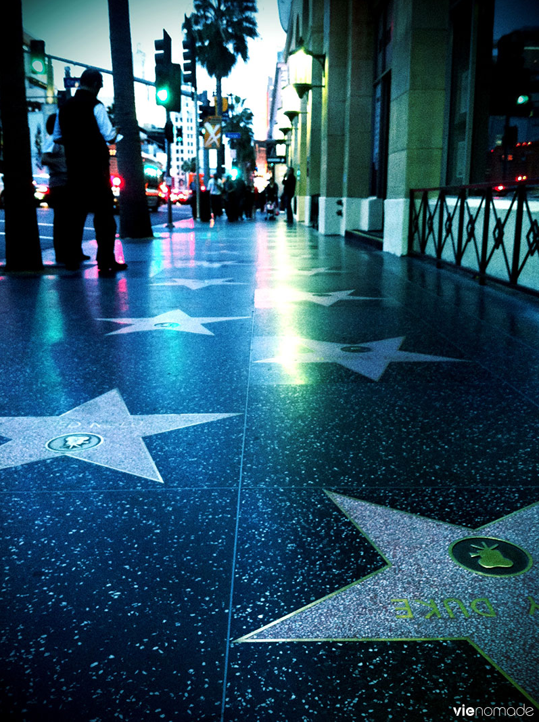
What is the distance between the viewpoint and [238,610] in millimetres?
1620

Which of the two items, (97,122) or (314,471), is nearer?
(314,471)

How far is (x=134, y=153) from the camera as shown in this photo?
13.8m

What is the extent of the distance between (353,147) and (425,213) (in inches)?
262

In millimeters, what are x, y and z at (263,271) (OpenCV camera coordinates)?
(-80, -1178, 8930)

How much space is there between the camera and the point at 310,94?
22.4 m

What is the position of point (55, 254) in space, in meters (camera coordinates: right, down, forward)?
(-3.33, -1.66, 10.52)

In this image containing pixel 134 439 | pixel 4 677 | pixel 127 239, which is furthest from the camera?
pixel 127 239

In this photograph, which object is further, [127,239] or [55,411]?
[127,239]

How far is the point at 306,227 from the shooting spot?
23577 mm

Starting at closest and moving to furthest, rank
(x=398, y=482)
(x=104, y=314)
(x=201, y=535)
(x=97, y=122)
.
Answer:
(x=201, y=535)
(x=398, y=482)
(x=104, y=314)
(x=97, y=122)

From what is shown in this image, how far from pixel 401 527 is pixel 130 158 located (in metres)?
13.1

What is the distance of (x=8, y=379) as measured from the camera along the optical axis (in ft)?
12.3

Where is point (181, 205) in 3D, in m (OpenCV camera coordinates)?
(-7.59, -13.42, 58.41)

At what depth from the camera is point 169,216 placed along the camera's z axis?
18204 mm

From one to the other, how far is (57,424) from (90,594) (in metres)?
1.42

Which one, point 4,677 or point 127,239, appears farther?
point 127,239

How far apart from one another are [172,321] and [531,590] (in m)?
4.14

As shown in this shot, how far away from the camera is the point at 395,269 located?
909 cm

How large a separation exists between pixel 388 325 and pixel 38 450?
10.4ft

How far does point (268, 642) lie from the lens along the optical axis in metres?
1.50

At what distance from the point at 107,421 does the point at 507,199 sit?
221 inches

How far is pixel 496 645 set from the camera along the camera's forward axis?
1.47 meters
